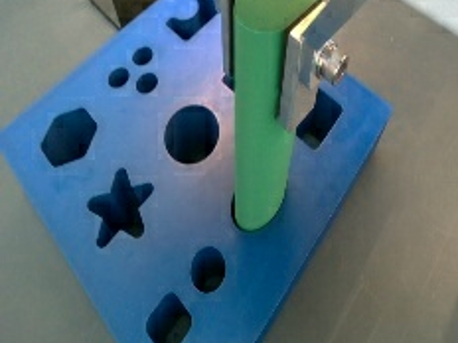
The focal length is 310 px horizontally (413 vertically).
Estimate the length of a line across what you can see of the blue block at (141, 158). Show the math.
Actual size ≈ 23.2 cm
Opposite edges: (49, 93), (301, 271)
Apparent size = √((301 − 49)² + (271 − 93)²) = 309 px
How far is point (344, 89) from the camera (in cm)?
26.0
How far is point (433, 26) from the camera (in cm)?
36.4
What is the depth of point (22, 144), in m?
0.240
